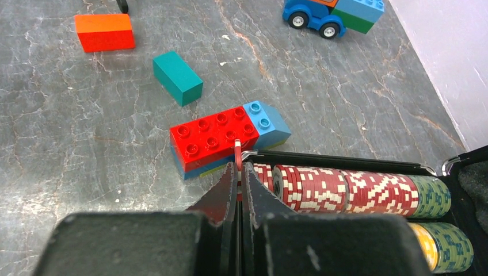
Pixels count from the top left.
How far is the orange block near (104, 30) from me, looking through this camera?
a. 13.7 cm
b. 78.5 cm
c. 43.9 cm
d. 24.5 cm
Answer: d
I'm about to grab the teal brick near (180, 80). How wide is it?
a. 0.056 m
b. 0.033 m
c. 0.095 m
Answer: b
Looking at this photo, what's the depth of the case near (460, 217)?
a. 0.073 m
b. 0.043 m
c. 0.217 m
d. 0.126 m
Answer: c
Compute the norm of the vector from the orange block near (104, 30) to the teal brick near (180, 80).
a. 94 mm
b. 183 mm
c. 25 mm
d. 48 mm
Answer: a
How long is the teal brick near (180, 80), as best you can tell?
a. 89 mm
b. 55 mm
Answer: b
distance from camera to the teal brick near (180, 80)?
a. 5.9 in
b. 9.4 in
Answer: b
